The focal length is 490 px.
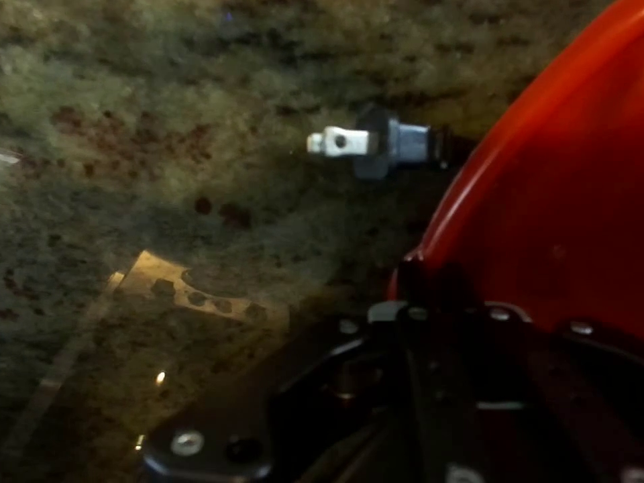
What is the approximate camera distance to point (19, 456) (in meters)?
0.205

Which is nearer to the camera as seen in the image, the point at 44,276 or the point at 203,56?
the point at 203,56

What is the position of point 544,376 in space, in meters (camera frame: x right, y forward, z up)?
(0.043, 0.094, -0.026)

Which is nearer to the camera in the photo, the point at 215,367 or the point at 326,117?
the point at 326,117

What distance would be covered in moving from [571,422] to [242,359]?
0.135 m

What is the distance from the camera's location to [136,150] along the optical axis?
0.519ft

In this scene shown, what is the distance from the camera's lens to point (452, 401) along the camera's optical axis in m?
0.087

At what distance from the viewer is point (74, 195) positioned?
163mm

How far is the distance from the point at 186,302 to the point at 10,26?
100mm

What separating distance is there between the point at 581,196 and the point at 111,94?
14.8 cm

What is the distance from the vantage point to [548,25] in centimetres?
15.0

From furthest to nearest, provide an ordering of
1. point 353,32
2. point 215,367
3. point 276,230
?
point 215,367, point 276,230, point 353,32

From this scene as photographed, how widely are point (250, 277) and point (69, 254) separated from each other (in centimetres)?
6.1

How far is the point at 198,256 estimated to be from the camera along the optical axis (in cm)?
17.4

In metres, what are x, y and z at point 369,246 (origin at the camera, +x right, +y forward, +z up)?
(0.017, 0.177, -0.002)

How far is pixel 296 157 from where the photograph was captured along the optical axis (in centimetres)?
16.2

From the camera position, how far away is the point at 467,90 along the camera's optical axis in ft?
0.514

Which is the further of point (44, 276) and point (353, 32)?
point (44, 276)

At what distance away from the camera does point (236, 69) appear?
15.0cm

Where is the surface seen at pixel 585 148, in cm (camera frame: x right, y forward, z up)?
(7.8, 14.4, 2.8)

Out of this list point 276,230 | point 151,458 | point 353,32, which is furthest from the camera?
point 276,230

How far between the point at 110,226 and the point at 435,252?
4.23 inches

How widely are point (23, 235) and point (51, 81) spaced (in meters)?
0.053
